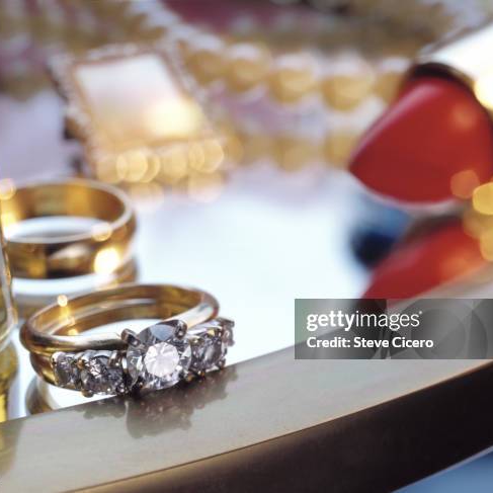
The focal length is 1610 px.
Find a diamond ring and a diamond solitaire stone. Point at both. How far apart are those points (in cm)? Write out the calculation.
Diamond ring: pixel (131, 349), depth ≈ 15.0 cm
Diamond solitaire stone: pixel (159, 355), depth ≈ 15.1 cm
Gap across the image ≈ 0.3 cm
Depth gap = 15.1 − 15.0 = 0.1 cm
Total distance = √(gap across the image² + depth gap²) = √(0.3² + 0.1²) = 0.3 cm
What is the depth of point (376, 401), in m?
0.149
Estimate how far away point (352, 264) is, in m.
0.183
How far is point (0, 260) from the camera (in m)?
0.157
